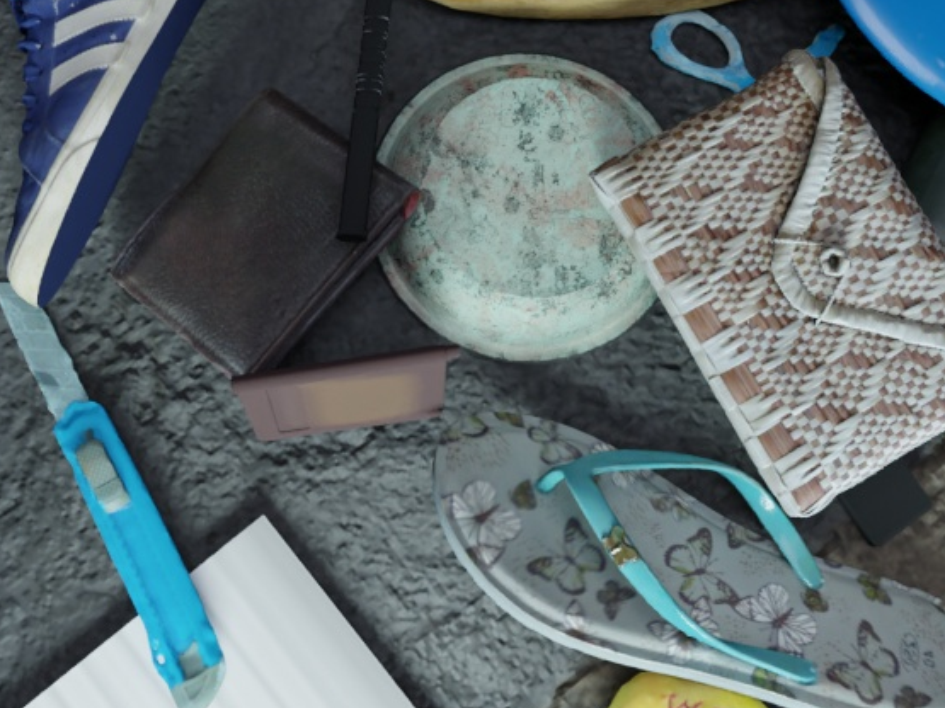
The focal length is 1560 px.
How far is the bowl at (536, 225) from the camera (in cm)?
74.7
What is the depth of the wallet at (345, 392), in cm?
67.8
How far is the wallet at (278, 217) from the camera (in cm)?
72.3
